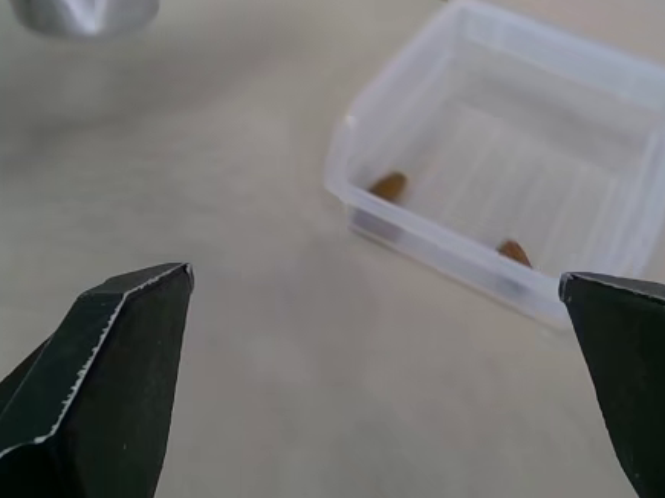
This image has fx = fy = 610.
Question: Assess if the spot at column 587, row 182 is at a larger distance from the camera than the spot at column 364, row 404.
Answer: Yes.

Question: How far into the scene is the spot at column 376, row 153, counting from the camera? Measure in cm. Leave out the unit.
Answer: 24.6

Question: How far is the spot at column 441, row 387 from where the picture was taken? Measure in cm. Leave out the unit.
Answer: 19.1

Question: Pick the nearer of the spot at column 152, row 452 and the spot at column 541, row 147.
Answer: spot at column 152, row 452

Question: Report the depth value at the spot at column 326, row 472. Measure in cm. Leave out the unit.
Answer: 16.9

Question: Distance of the spot at column 541, row 147 relative to the spot at column 441, row 387? Measure in cm. Leave out the unit.
Answer: 13.0

Question: Please give distance of the spot at column 152, row 452 from the spot at column 364, row 404. Measure in cm. Leave out the unit.
Answer: 11.2

Question: how far the spot at column 587, row 182 from the spot at column 326, row 472
Measure in cm. Leave out the unit.
Answer: 16.7

